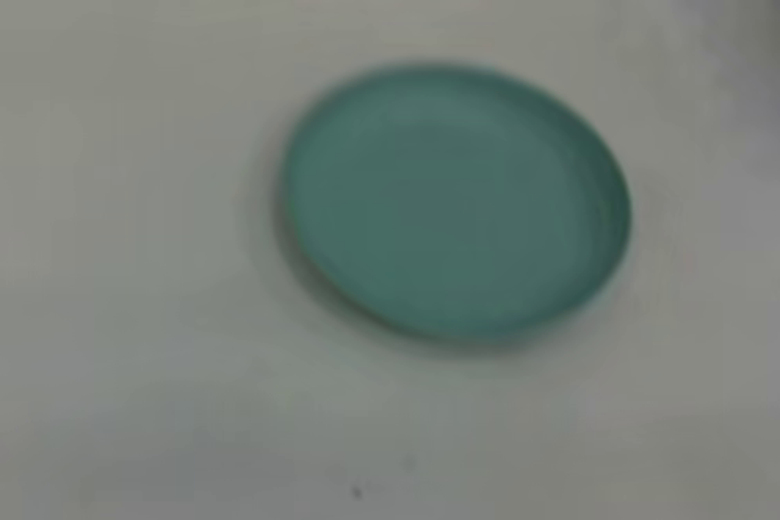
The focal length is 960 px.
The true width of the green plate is 19.3 cm.
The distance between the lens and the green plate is 54.4 cm.
